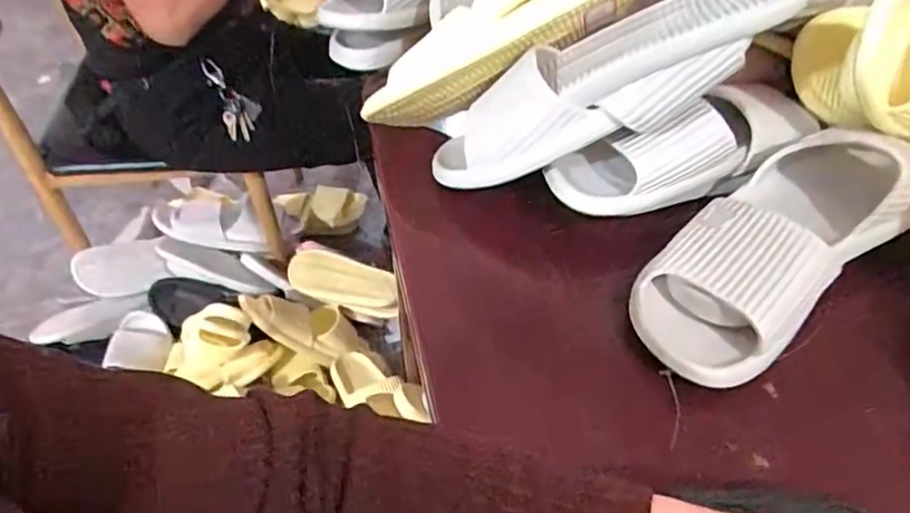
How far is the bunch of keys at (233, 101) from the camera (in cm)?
103.9
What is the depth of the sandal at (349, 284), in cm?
132.7
